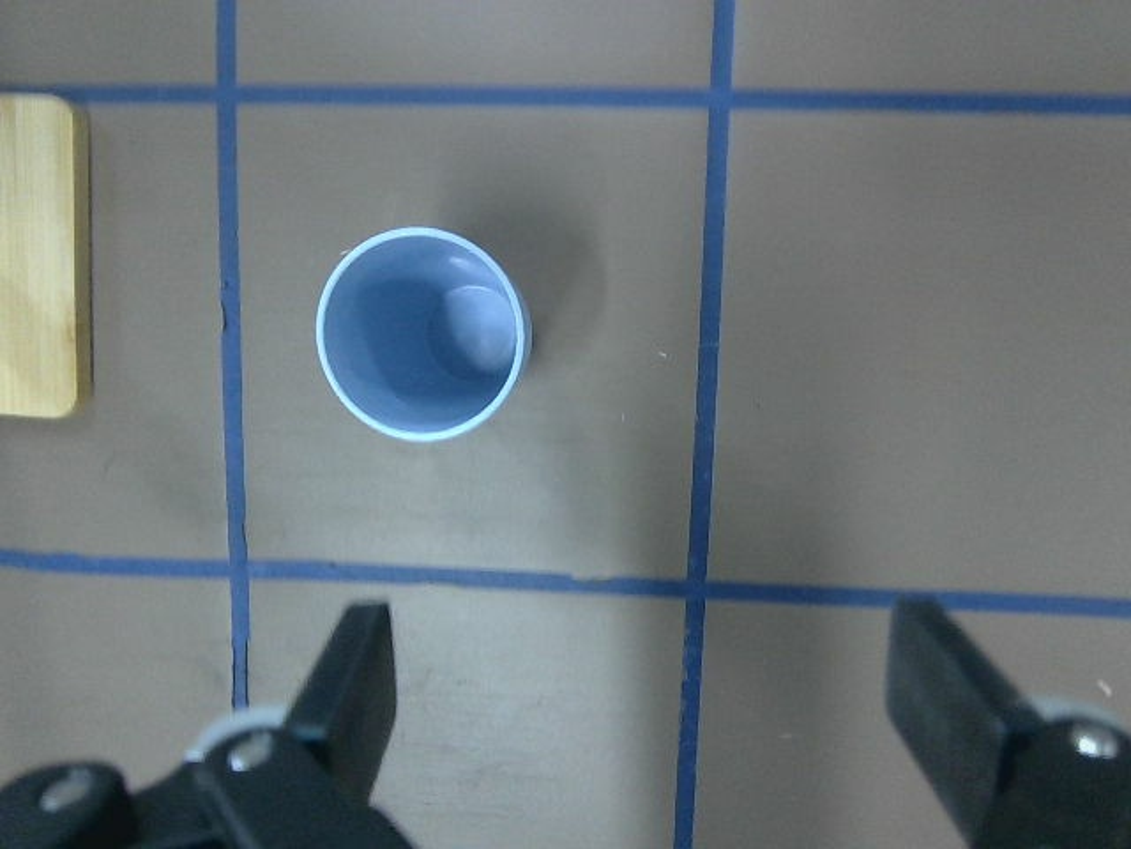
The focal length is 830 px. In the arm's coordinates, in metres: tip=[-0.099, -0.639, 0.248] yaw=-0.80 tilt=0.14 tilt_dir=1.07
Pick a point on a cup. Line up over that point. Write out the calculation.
Cup: at (421, 328)
Going straight down, the gripper lands at: (636, 460)
Offset right in the image ≈ -0.104 m
Offset up in the image ≈ 0.067 m
Image right, in the arm's axes = (cos(yaw), sin(yaw)) = (cos(-0.80), sin(-0.80)) = (0.697, -0.717)
Image up, in the arm's axes = (-sin(yaw), cos(yaw)) = (0.717, 0.697)
Move = offset right × image right + offset up × image up = -0.104 × (0.697, -0.717) + 0.067 × (0.717, 0.697) = (-0.024, 0.121) m
Target = tip + move = (-0.099, -0.639) + (-0.024, 0.121) = (-0.123, -0.518) m
Distance to move = √((-0.024)² + 0.121²) = 0.123 m
Lined up already (within 0.02 m)? 0.123 ≥ 0.02, so no
